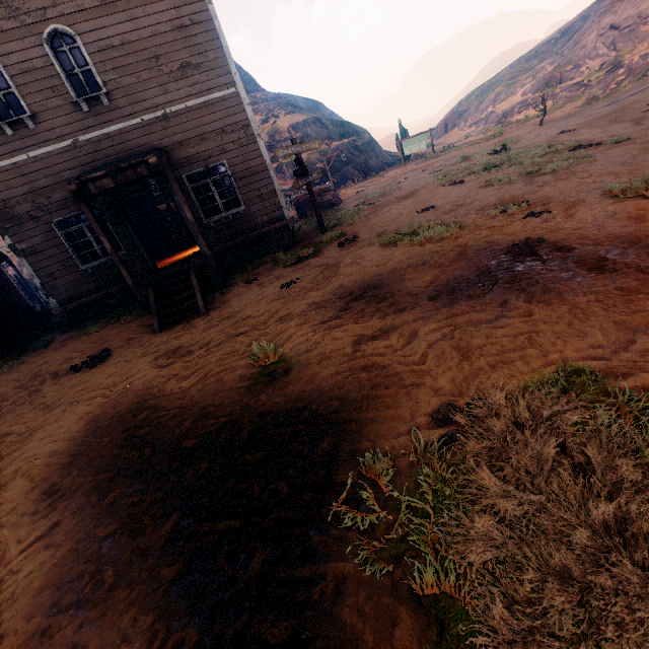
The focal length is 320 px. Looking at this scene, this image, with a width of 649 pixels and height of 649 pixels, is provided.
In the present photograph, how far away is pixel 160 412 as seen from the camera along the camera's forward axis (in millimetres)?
4383

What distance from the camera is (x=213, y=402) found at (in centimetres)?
415

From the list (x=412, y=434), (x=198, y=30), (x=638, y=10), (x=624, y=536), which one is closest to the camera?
(x=624, y=536)

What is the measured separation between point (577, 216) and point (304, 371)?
5.71 m

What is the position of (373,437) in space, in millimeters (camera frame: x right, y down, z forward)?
(422, 969, 2781)

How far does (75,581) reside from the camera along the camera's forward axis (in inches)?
98.3

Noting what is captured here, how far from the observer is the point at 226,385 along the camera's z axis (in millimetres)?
4441

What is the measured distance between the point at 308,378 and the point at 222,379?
1.46m

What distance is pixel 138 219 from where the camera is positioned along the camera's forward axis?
55.5 feet

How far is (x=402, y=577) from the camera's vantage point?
1.80 metres

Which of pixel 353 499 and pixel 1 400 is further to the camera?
pixel 1 400

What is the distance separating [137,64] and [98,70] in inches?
39.4

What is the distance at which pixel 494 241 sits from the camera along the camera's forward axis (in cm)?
606

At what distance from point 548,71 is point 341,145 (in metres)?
25.3

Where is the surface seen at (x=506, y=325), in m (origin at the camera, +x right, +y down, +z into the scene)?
(2.05, 0.01, 3.66)

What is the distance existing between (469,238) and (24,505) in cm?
793

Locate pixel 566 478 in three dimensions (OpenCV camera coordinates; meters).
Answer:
(1.21, 0.77, 1.63)

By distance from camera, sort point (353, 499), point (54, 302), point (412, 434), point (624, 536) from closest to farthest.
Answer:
point (624, 536)
point (353, 499)
point (412, 434)
point (54, 302)

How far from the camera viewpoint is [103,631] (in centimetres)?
208

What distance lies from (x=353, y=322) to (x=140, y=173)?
23.0 feet

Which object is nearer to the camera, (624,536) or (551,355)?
(624,536)

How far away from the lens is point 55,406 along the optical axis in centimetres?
586

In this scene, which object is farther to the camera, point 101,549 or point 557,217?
point 557,217
